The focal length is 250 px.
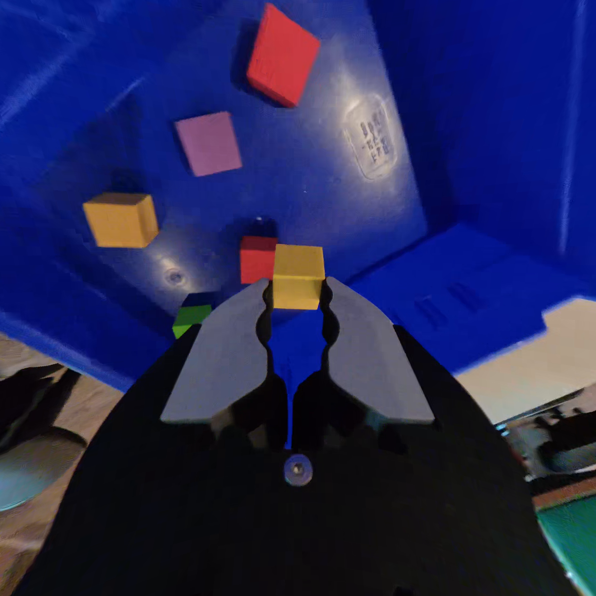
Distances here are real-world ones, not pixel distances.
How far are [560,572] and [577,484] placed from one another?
162.8cm

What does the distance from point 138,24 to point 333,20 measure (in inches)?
3.61

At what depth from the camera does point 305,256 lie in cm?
13.0

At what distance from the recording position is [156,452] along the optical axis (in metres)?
0.056

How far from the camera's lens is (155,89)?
130 millimetres

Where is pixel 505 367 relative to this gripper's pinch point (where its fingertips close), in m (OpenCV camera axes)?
(0.276, 0.101, 0.188)

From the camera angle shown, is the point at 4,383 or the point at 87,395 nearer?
the point at 4,383

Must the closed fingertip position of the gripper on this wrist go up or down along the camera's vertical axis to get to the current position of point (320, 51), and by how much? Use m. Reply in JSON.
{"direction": "up", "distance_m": 0.122}

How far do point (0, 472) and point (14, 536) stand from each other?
307.0 centimetres

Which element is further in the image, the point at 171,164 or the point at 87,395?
the point at 87,395

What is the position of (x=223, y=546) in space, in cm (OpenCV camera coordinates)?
(-1.2, 4.0, 4.1)

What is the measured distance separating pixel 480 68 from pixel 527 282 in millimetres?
114

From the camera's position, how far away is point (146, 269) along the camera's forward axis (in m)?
0.185

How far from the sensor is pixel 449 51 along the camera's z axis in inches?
4.87

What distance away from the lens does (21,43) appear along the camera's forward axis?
0.244ft

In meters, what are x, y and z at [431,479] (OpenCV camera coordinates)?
(0.026, 0.035, 0.049)

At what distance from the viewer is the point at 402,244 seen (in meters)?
0.204

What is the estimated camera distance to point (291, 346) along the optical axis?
0.210 meters

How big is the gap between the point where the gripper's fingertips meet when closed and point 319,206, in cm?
6.7

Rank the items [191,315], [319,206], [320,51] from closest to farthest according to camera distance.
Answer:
[320,51], [319,206], [191,315]

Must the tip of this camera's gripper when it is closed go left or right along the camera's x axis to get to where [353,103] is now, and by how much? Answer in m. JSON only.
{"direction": "right", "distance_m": 0.033}

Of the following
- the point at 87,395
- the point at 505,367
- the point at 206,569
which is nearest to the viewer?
the point at 206,569

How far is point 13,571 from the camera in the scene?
2.025 metres

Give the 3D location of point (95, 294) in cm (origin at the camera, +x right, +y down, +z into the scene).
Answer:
(-15.1, -0.2, 18.7)

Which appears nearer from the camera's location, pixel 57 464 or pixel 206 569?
pixel 206 569

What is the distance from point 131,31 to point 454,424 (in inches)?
6.82

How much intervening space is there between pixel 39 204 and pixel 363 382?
0.685ft
